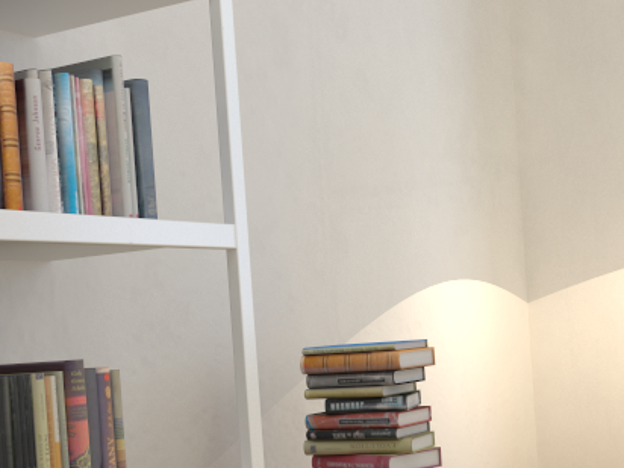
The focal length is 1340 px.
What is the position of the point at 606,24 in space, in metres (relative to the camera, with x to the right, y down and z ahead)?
(1.04, -0.73, 5.03)

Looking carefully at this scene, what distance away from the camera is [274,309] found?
135 inches

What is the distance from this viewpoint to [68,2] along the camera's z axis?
244cm

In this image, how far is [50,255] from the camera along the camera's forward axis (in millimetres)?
2479

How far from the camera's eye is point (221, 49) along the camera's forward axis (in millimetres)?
2426

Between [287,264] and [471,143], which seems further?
[471,143]

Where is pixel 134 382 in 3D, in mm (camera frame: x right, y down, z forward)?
(-381, 318, 2855)

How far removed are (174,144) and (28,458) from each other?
129cm

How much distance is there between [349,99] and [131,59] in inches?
42.5

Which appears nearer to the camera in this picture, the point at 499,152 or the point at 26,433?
the point at 26,433

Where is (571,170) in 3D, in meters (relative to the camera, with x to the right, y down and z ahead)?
(0.94, -0.22, 5.07)

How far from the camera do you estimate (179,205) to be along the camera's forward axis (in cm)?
309

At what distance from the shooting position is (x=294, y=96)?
11.9 ft

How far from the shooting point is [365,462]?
9.90 ft

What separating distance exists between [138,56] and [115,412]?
1097 millimetres

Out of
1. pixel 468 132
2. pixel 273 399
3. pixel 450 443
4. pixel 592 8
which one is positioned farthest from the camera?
pixel 592 8

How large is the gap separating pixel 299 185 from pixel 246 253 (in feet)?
3.93

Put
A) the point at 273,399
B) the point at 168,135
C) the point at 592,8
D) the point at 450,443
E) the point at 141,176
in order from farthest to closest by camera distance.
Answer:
the point at 592,8, the point at 450,443, the point at 273,399, the point at 168,135, the point at 141,176

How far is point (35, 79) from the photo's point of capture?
6.60 feet

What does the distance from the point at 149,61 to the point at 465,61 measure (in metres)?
1.96

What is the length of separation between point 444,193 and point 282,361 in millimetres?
1257

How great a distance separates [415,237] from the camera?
14.0ft

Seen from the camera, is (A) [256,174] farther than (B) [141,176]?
Yes
